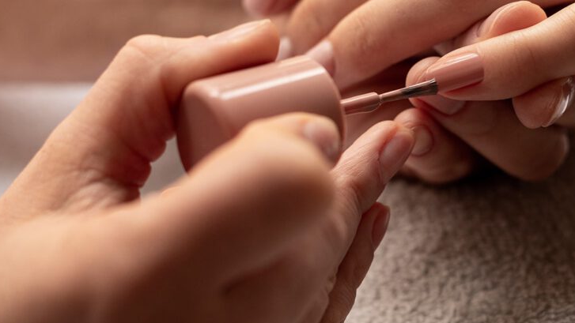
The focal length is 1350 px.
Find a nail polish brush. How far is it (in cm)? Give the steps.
Location: (387, 97)
Edge pixels: (343, 107), (438, 85)
Apparent span = √((438 − 343)² + (107 − 85)²) = 98 px
Actual span ≈ 2.1 cm
Depth = focal length × actual span / apparent span = 1350 × 2.1 / 98 = 28.9 cm
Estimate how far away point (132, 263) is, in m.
0.227
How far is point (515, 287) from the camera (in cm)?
33.5
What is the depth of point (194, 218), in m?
0.223
